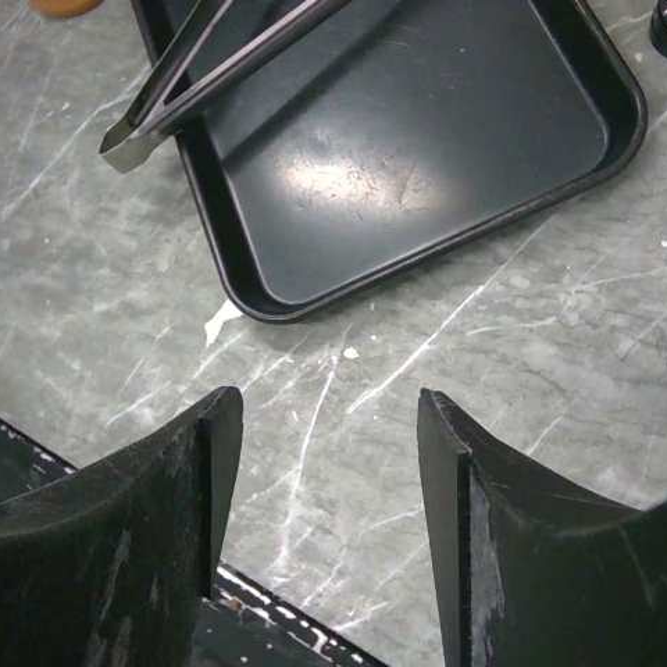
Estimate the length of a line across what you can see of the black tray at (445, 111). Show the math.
Actual size ~ 23.9 cm
Opposite edges: (201, 215), (605, 35)
Size in the image = sqrt((605 - 201)**2 + (215 - 35)**2) = 442 px
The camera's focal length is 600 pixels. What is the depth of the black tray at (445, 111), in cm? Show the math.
Distance from the camera = focal length * actual size / size in the image = 600 * 23.9 / 442 = 32.4 cm
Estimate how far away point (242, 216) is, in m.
0.372
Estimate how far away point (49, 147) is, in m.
0.428
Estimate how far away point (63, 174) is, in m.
0.419
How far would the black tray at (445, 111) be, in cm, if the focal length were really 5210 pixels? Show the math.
Distance from the camera = focal length * actual size / size in the image = 5210 * 23.9 / 442 = 281.7 cm
